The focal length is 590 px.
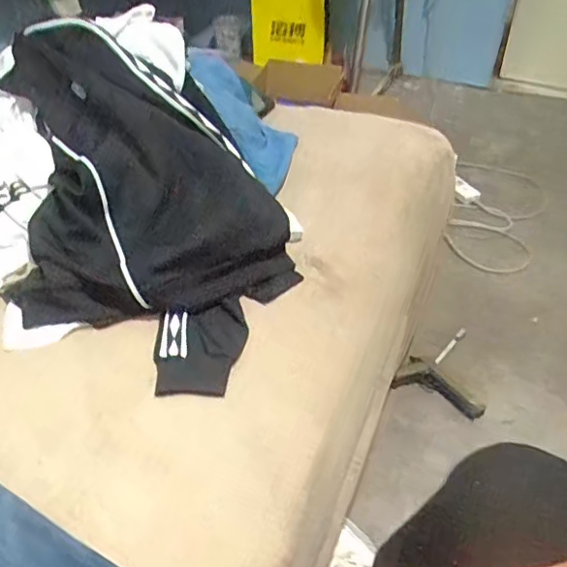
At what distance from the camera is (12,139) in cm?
87.7

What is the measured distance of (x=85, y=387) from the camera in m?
0.682

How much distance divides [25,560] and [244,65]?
1.583 meters

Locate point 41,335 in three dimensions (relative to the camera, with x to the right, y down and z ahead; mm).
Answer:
(-301, 65, 727)

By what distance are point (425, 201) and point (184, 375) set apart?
49.8 centimetres

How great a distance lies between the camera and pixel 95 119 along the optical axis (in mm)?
834

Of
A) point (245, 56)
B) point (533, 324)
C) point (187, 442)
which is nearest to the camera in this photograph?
point (187, 442)

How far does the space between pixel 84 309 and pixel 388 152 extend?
1.847 feet

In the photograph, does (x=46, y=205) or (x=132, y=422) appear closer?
(x=132, y=422)

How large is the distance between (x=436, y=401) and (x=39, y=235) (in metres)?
0.708

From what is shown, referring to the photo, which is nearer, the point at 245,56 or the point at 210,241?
the point at 210,241

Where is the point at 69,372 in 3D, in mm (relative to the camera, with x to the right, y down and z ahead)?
(-254, 106, 696)

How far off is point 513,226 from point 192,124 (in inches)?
29.23

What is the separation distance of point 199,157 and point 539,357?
70.8cm

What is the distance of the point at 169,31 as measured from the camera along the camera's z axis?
872 mm

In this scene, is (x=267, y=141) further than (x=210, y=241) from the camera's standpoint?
Yes

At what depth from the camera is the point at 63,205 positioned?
2.529 feet

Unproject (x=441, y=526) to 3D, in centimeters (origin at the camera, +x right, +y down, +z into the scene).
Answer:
(15.1, 23.2, 56.1)

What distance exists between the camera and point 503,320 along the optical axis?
114.8 cm

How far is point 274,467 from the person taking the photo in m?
0.619

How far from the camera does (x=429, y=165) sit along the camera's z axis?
0.918 m

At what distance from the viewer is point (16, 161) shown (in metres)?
0.859

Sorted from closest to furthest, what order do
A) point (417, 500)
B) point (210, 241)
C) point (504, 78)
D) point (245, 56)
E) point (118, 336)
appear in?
point (118, 336)
point (210, 241)
point (417, 500)
point (504, 78)
point (245, 56)
